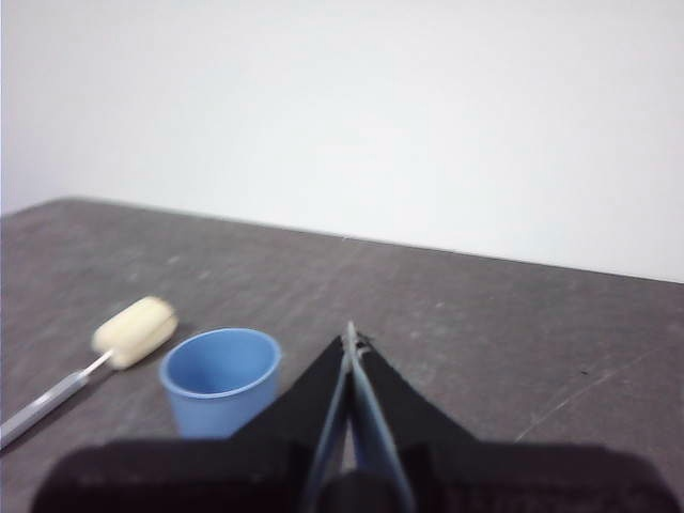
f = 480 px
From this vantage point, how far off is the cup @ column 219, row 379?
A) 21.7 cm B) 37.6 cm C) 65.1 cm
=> B)
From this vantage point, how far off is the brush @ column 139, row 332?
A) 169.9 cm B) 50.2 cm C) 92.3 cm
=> B)
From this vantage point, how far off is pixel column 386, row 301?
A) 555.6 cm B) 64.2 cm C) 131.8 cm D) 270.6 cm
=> B)
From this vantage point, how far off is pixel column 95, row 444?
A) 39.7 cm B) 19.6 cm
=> A)
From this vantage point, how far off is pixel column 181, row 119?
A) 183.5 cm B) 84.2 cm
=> B)
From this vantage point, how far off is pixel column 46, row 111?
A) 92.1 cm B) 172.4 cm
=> A)
